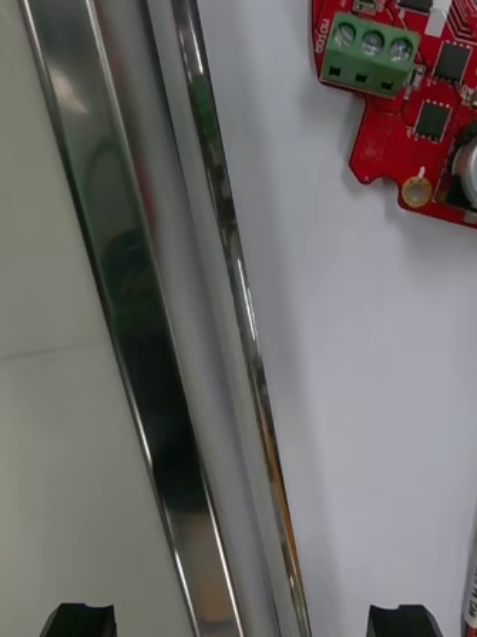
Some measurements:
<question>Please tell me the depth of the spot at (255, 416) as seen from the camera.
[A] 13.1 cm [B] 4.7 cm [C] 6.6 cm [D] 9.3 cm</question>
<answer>A</answer>
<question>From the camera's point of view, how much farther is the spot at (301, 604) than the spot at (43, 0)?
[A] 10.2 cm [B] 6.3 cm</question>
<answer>B</answer>
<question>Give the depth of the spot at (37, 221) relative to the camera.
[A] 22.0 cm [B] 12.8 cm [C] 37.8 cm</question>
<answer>B</answer>
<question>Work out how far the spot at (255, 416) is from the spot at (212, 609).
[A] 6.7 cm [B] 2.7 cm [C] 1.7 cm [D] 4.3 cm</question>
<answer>D</answer>
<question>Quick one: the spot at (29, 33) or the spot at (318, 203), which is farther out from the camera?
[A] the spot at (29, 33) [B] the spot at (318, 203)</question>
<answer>B</answer>
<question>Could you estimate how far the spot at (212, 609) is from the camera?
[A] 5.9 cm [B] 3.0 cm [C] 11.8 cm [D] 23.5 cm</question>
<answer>C</answer>
